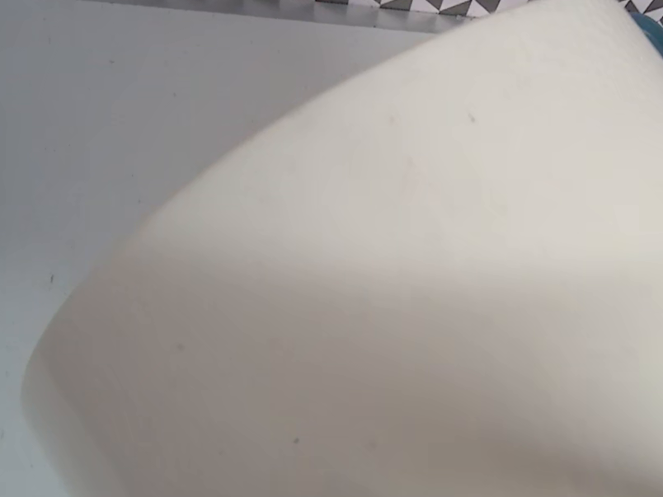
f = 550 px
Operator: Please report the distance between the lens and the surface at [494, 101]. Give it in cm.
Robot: 11.2 centimeters
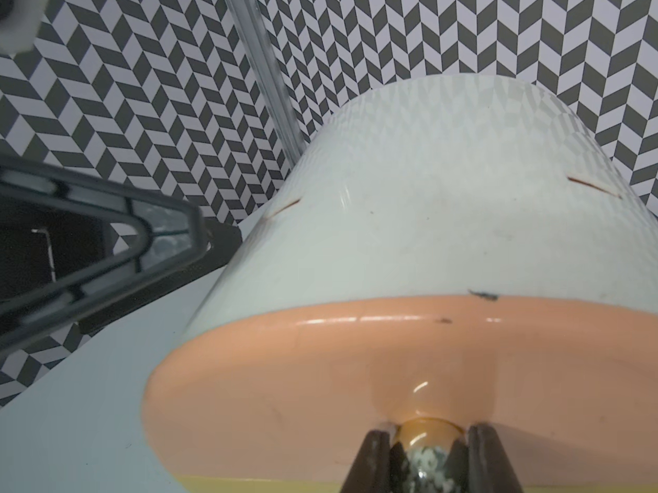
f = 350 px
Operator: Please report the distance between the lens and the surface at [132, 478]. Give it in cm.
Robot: 35.3 centimeters
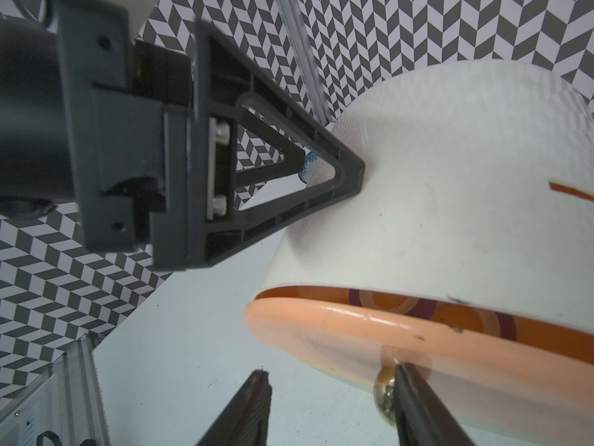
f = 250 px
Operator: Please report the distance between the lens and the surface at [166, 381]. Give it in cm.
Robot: 38.2 centimeters
